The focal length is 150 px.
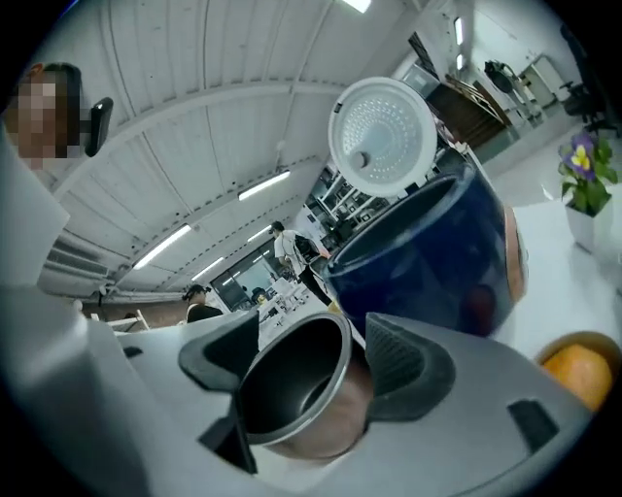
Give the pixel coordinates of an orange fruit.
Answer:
[578,374]

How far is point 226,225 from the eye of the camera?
141.30 inches

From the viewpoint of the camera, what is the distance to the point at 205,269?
401.4 centimetres

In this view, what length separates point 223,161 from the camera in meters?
1.91

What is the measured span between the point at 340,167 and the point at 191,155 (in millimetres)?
2151

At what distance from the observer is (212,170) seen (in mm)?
1893

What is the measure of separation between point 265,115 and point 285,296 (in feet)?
12.31

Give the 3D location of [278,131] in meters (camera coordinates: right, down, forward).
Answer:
(-0.541, -1.899, 2.104)

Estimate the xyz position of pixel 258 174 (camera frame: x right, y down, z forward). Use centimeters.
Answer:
(-108.1, -143.2, 277.5)

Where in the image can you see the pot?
(291, 389)

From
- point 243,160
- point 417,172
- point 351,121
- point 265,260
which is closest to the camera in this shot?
point 417,172

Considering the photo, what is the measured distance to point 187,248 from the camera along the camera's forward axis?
2968 millimetres

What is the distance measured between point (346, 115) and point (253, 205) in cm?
386.5

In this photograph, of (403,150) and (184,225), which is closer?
(403,150)

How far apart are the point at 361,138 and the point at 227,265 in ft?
18.49

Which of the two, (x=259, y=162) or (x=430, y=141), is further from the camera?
(x=259, y=162)

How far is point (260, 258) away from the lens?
540.3 cm

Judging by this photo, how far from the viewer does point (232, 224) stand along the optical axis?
3.79 m

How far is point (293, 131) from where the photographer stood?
2.32 meters
